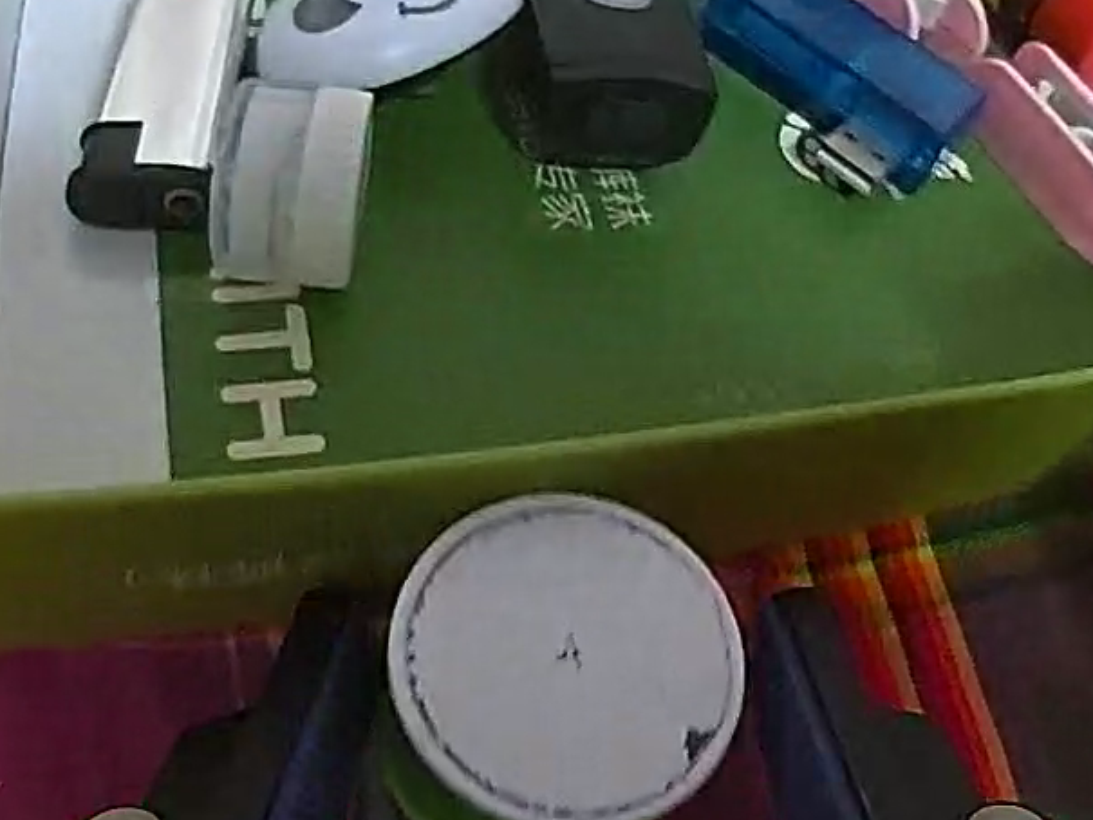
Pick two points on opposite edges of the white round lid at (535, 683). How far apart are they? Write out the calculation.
Physical size ≈ 3.4 cm
Endpoints: (383, 683), (745, 683)
Apparent size = 745 − 383 = 362 px
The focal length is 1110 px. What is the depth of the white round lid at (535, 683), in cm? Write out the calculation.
Distance from the camera = focal length × physical size ÷ apparent size = 1110 × 3.4 ÷ 362 = 10.4 cm
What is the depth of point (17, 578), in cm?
10.2
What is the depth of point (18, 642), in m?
0.114
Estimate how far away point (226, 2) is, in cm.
17.2
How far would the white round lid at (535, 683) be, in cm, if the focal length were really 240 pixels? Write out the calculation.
Distance from the camera = focal length × physical size ÷ apparent size = 240 × 3.4 ÷ 362 = 2.3 cm
